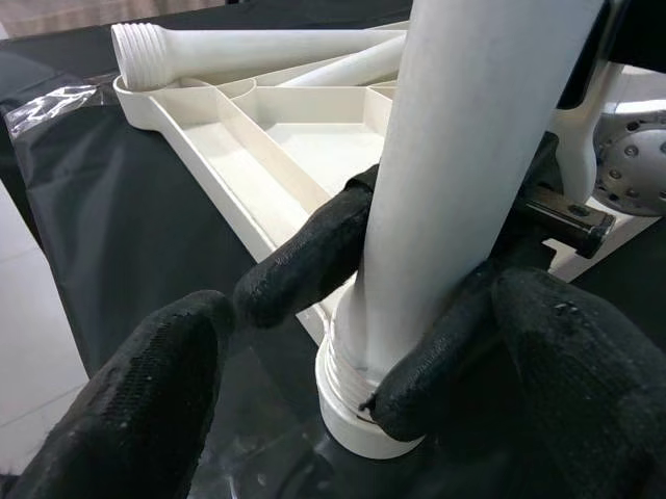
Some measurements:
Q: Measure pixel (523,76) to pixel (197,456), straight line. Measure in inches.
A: 3.7 inches.
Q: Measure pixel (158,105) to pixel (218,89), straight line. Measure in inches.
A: 2.0 inches.
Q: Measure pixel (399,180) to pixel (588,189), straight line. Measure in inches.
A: 3.8 inches.
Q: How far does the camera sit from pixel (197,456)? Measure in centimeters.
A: 7.8 centimeters.
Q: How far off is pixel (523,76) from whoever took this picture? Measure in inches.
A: 3.1 inches.
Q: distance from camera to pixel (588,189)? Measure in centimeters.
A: 15.6 centimeters.
